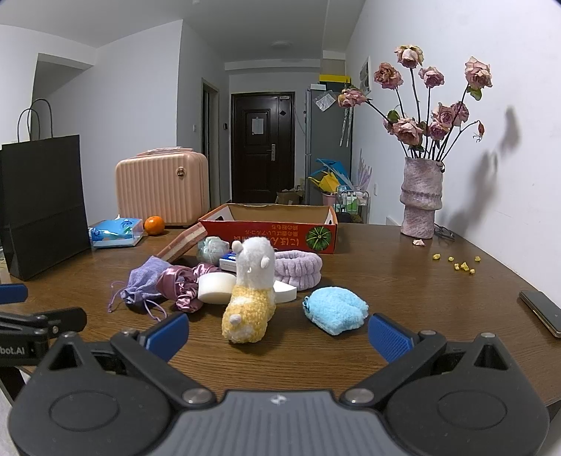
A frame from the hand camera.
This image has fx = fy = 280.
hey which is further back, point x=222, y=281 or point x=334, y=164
Point x=334, y=164.
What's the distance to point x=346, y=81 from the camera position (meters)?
3.06 m.
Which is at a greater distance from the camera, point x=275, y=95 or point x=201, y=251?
Point x=275, y=95.
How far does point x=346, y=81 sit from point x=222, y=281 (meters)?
3.43 m.
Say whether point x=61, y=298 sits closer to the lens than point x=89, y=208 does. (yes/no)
Yes.
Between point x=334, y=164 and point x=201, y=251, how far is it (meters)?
2.57 m.
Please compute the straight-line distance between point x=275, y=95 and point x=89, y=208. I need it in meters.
3.66 m.
